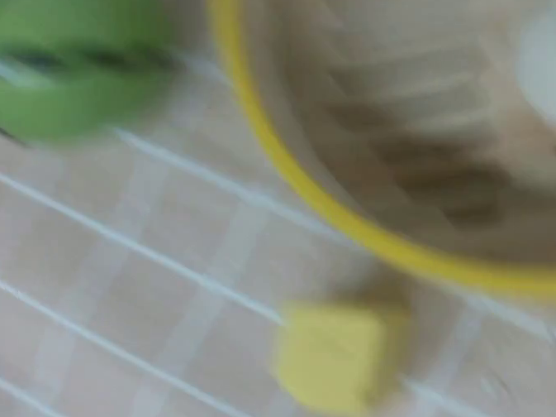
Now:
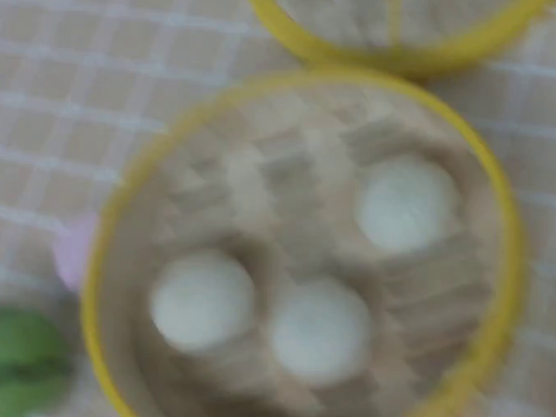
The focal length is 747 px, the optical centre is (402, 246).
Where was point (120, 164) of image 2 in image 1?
out of view
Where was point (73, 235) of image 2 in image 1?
out of view
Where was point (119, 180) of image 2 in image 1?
out of view
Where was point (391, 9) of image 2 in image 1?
out of view
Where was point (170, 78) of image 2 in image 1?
out of view
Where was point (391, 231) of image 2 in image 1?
out of view
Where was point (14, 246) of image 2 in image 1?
out of view
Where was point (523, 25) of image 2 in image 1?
out of view
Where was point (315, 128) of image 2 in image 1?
out of view
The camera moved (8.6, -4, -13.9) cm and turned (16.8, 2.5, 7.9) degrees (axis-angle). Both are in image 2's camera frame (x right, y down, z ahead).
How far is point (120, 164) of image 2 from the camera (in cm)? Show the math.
Same point in image 1: out of view, so can't triangulate
Depth by eye ≈ 49.4 cm
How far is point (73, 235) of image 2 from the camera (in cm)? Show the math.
Same point in image 1: out of view, so can't triangulate
Depth by eye ≈ 48.8 cm
